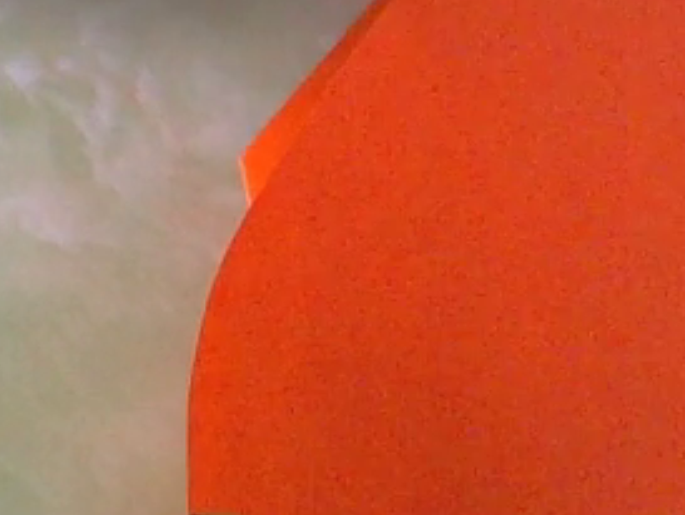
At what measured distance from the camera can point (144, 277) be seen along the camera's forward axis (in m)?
0.161

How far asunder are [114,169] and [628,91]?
0.328 ft

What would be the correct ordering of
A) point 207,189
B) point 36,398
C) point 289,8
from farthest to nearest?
1. point 289,8
2. point 207,189
3. point 36,398

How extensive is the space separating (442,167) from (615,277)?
36mm

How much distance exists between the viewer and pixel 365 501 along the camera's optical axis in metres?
0.150

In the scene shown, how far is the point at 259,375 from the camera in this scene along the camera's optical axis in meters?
0.156

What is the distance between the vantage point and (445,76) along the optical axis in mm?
180

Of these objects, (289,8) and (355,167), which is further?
(289,8)

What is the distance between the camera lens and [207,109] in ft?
0.578

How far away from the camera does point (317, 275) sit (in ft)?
0.529

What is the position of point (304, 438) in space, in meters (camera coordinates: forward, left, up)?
(0.152, 0.006, -0.027)

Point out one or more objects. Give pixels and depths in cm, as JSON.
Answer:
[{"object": "sheet", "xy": [543, 214], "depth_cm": 17.9}]

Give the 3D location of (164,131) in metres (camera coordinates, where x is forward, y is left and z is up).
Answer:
(0.172, 0.032, 0.022)

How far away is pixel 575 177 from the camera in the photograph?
0.184 m

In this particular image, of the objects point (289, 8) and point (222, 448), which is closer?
point (222, 448)

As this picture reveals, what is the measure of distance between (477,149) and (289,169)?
3.4 centimetres

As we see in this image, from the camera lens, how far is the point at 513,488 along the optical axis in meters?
0.160

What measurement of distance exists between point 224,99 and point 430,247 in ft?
0.152
